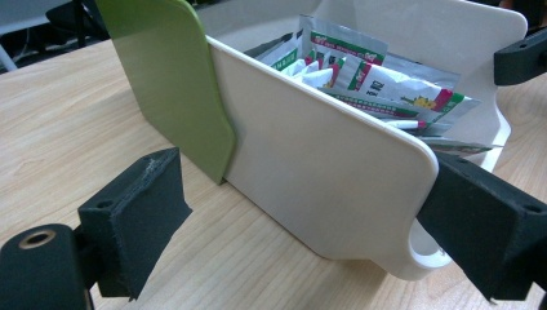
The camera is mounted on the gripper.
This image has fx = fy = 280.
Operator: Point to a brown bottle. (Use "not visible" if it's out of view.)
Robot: not visible
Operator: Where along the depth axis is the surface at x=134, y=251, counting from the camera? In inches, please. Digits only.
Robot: 2.7
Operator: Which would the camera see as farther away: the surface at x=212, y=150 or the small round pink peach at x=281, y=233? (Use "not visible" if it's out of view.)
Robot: not visible
